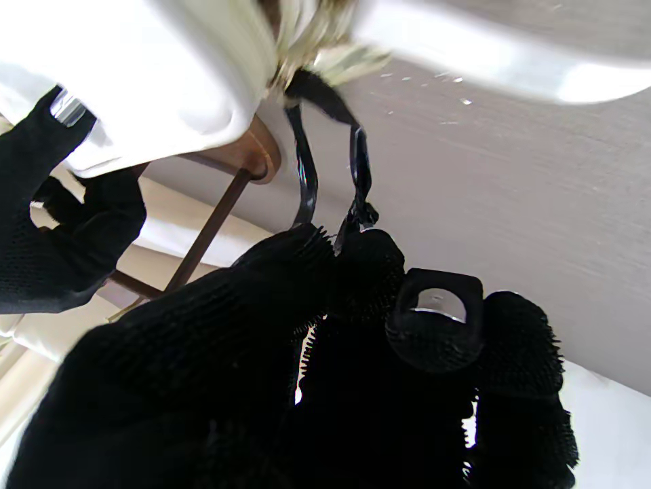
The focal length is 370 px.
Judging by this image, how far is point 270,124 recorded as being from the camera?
0.31 m

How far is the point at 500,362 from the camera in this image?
0.09 meters

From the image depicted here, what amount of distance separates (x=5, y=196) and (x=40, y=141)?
1.15 inches

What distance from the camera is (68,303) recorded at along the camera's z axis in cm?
19.8

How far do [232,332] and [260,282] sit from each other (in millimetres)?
14

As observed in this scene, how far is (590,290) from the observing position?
0.983ft

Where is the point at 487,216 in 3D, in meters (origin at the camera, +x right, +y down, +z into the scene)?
(0.116, -0.020, 0.276)

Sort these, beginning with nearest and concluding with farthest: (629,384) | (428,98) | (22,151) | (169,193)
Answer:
(22,151) < (428,98) < (629,384) < (169,193)

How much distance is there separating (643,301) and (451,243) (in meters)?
0.14

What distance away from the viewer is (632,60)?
5.47 inches

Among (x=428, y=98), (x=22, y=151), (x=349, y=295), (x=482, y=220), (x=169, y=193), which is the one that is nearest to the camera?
(x=349, y=295)

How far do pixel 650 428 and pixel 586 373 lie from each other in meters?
0.09

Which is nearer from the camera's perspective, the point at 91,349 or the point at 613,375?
the point at 91,349

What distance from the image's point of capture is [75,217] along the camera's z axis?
20.7 centimetres

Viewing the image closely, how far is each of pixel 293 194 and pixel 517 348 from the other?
0.35 metres

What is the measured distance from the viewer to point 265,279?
8.2 cm

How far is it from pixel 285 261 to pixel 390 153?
0.20 metres

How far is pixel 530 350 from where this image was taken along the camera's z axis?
0.09m

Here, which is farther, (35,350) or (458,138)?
(35,350)

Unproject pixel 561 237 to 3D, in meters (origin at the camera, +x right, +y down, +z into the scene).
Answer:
(0.158, -0.004, 0.257)

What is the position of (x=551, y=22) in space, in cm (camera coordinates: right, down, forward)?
(8.2, -8.0, 14.1)

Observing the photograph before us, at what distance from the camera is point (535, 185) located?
224mm

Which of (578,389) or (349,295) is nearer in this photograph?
(349,295)
